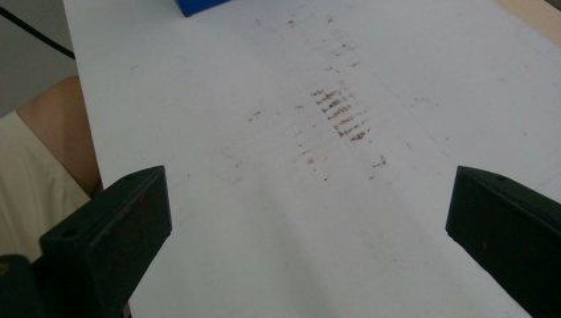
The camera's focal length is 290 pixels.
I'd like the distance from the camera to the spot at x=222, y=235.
243 millimeters

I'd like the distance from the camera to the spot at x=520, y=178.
256 millimeters

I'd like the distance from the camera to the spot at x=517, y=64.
316 millimeters

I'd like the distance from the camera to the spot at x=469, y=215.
85 millimeters

